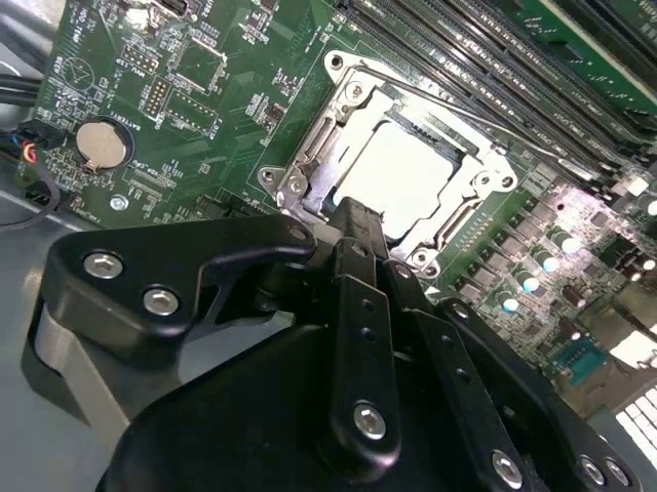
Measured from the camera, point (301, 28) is 16 cm away.
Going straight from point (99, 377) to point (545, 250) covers 21 cm.
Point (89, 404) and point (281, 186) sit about 13 cm from each other.
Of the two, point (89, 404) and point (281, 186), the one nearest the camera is point (89, 404).
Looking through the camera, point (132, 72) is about 16 cm away.
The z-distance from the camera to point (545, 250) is 21 cm.
